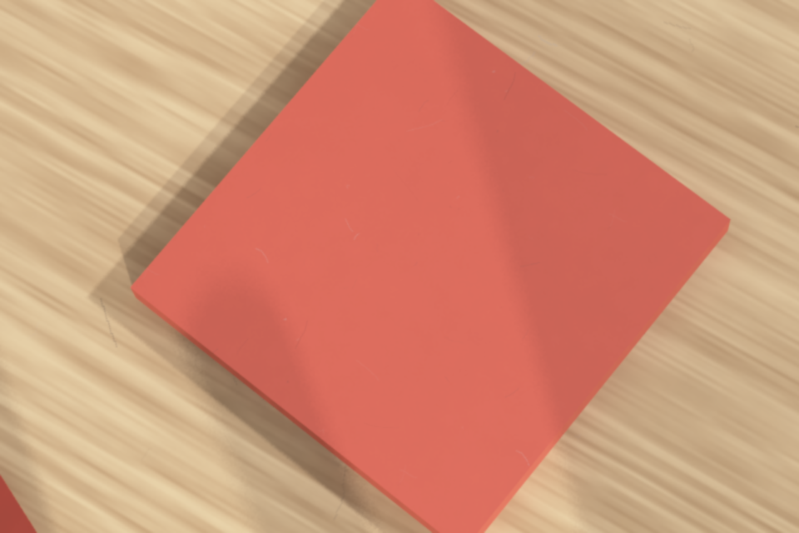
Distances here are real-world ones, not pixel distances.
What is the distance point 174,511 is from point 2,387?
5.3 cm

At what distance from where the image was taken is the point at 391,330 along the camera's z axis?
639mm

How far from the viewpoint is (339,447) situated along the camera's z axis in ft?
2.073

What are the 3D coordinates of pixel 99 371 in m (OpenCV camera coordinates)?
(-0.073, 0.026, 0.650)

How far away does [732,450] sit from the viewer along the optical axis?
636mm

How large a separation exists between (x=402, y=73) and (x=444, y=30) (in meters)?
0.015

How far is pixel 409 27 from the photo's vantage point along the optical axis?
661mm

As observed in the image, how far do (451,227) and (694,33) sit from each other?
0.081 metres

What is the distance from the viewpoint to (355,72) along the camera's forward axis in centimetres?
65.8

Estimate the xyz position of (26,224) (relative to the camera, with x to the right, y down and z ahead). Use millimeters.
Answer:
(-93, -10, 661)

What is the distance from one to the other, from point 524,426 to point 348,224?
0.216 feet

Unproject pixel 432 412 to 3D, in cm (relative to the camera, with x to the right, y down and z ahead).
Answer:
(0.8, 3.5, 63.3)

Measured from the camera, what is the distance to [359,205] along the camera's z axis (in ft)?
2.128

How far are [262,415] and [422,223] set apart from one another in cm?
6.1

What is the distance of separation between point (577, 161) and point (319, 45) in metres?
0.074

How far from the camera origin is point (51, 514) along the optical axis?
2.101ft

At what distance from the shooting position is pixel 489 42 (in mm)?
659

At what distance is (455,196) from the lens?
2.126 ft
